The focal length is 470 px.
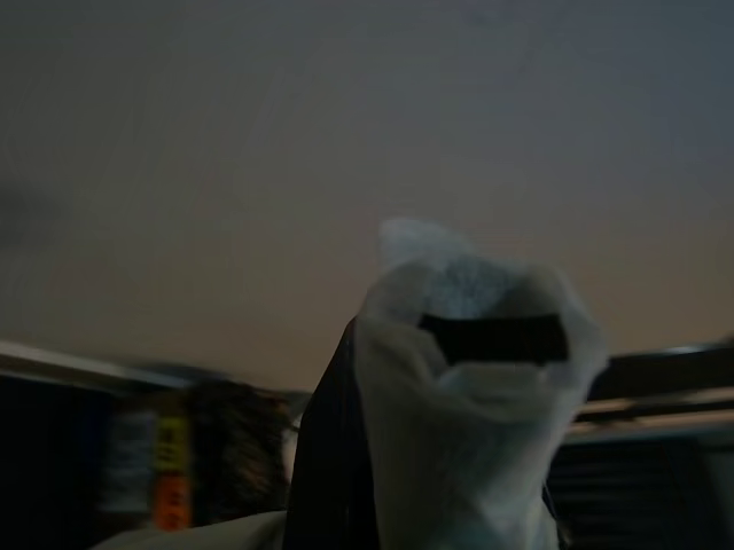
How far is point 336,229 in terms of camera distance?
0.305 m

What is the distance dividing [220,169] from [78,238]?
12.7 centimetres

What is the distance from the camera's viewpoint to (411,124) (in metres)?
0.221

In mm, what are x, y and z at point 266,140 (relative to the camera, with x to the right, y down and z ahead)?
(-51, -65, 226)

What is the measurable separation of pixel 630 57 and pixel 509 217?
0.126m

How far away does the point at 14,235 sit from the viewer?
0.951 ft

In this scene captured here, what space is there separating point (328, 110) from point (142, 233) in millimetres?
162

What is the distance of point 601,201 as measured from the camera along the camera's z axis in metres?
0.292

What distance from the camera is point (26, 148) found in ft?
0.722

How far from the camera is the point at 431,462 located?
0.178 ft

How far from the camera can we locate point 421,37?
0.177 m

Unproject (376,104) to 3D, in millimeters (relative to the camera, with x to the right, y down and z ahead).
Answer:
(2, -76, 208)

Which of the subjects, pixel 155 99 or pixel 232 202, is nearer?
pixel 155 99

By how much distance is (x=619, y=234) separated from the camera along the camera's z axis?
0.337 m

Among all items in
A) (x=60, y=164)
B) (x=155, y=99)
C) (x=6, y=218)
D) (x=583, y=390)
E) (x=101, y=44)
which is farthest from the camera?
(x=6, y=218)

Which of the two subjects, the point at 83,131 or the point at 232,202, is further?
the point at 232,202

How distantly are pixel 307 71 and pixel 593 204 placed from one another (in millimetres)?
202

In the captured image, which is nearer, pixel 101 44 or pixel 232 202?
pixel 101 44

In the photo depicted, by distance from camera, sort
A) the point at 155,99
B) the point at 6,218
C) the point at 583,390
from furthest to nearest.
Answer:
the point at 6,218
the point at 155,99
the point at 583,390

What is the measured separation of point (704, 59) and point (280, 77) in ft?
0.577

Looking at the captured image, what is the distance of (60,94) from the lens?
191 mm

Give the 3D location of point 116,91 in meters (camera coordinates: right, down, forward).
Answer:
(-0.105, -0.076, 0.191)

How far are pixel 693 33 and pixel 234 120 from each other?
192mm
